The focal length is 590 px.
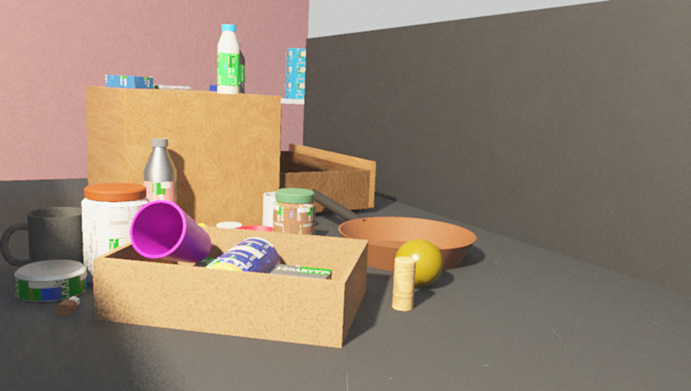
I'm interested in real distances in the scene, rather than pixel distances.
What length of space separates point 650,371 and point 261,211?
0.79 metres

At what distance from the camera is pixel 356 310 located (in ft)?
2.51

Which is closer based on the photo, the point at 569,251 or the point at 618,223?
the point at 618,223

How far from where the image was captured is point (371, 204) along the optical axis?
1386 mm

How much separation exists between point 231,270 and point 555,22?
30.28 inches

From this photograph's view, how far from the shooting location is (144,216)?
0.74 meters

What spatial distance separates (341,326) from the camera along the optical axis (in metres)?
0.65

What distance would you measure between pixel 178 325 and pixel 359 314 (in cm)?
22.6

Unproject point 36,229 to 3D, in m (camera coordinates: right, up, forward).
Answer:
(-0.431, -0.047, 0.822)

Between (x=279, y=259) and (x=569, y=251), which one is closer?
(x=279, y=259)

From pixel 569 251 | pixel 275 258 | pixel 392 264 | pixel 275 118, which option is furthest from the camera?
pixel 275 118

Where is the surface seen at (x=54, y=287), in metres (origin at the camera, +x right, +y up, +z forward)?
(-0.368, -0.117, 0.744)

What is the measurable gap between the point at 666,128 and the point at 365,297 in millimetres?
539

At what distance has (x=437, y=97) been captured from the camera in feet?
4.59

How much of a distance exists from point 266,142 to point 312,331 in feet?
2.00

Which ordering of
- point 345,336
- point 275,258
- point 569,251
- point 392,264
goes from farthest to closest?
1. point 569,251
2. point 392,264
3. point 275,258
4. point 345,336

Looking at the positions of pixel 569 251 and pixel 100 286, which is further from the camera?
pixel 569 251

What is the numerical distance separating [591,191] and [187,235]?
0.70 m

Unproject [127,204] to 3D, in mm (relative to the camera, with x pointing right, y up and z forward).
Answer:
(-296, -12, 800)

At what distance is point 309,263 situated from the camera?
852mm

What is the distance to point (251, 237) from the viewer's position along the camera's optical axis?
86.0cm

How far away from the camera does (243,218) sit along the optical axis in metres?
1.20

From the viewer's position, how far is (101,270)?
0.69 metres
